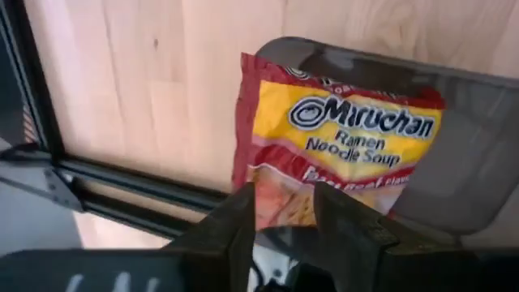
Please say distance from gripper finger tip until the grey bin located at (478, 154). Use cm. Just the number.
17.0

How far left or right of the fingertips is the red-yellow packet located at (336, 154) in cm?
right 3.1

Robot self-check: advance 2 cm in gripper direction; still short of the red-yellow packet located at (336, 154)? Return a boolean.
true

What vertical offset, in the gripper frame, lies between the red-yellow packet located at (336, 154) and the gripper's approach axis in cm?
up 0.3

